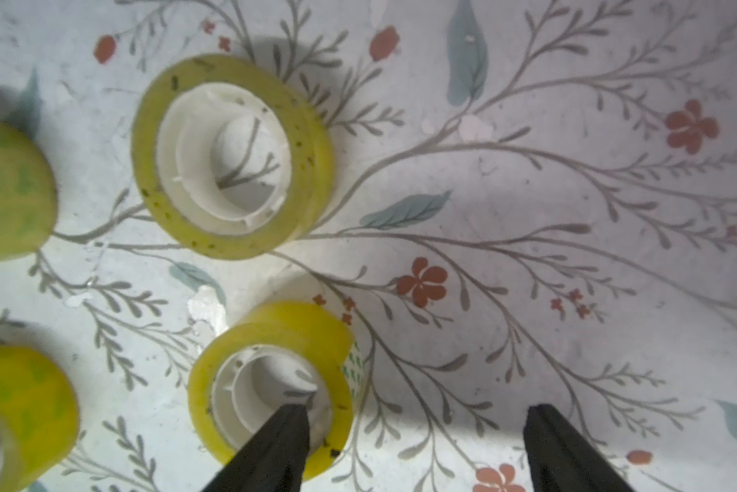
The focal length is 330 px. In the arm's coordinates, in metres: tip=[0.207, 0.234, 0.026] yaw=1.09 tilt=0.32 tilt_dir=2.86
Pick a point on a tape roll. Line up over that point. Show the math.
Tape roll: pixel (217, 107)
Spot straight below the gripper: (420, 391)
Error right in the image ≈ -0.056 m
Error up in the image ≈ 0.084 m
Image right, in the arm's axes = (cos(yaw), sin(yaw)) = (cos(1.09), sin(1.09)) = (0.462, 0.887)
Image up, in the arm's axes = (-sin(yaw), cos(yaw)) = (-0.887, 0.462)
Move = error right × image right + error up × image up = -0.056 × (0.462, 0.887) + 0.084 × (-0.887, 0.462) = (-0.100, -0.011) m
Goal = tip + move = (0.207, 0.234) + (-0.100, -0.011) = (0.107, 0.223) m
Length of the move = √((-0.100)² + (-0.011)²) = 0.101 m
Lined up before the move (within 0.02 m)? 0.101 ≥ 0.02, so no
